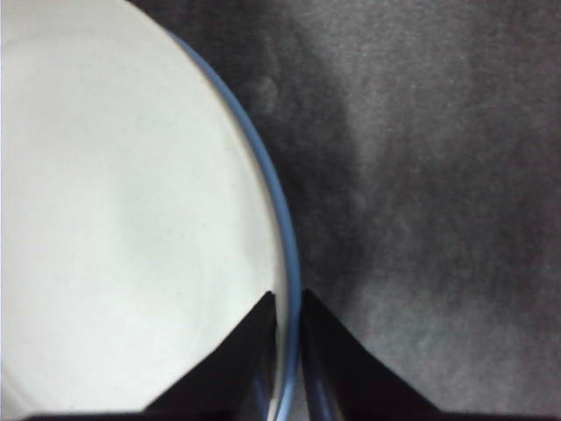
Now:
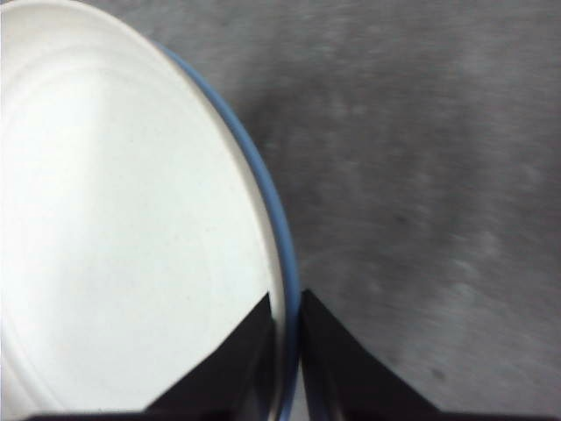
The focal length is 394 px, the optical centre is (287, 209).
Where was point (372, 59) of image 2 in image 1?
out of view
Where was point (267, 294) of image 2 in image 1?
moved
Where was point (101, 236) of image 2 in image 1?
out of view
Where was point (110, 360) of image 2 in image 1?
out of view
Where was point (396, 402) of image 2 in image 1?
on the gripper
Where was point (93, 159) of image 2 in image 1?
out of view
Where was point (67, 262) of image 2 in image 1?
out of view
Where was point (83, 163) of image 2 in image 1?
out of view
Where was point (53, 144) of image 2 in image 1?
out of view
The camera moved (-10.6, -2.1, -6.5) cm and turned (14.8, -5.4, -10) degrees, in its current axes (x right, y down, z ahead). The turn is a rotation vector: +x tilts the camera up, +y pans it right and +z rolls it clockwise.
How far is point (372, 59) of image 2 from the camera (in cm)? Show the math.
Match in image 1: out of view, so can't triangulate
Estimated depth ~ 28.2 cm
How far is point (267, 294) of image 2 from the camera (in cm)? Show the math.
Match in image 1: it moved, so can't triangulate
Estimated depth ~ 11.6 cm
